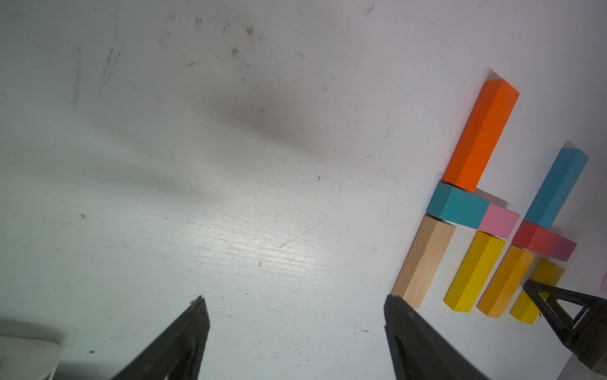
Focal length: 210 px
Operator: Give the along-axis distance from the fingertip plane to the bare wooden block seen at (435, 232).
Options: 4.7 cm | 9.4 cm
Robot: 9.4 cm
Operator: How far from the camera would you say the red block seen at (534, 238) is?
Options: 9.9 cm | 25.4 cm | 15.9 cm | 40.8 cm
Robot: 25.4 cm
Operator: Along the approach axis only, how far from the fingertips to the long teal block seen at (454, 206)?
Options: 20.8 cm | 42.5 cm | 5.0 cm | 10.2 cm
Robot: 10.2 cm
Operator: Compute the distance along the gripper's forward axis from the finger tips to the pink block seen at (498, 223).
Options: 12.0 cm | 25.2 cm | 2.7 cm | 5.7 cm
Robot: 12.0 cm
Operator: Which way should I jog the tool to line it up with the pink block seen at (498, 223), left or right?
Options: left | right
Robot: right
Operator: Q: lateral offset of the long teal block seen at (454, 206) from the end effector's fingertips.
Options: right: 13.9 cm | left: 13.9 cm
Robot: right: 13.9 cm
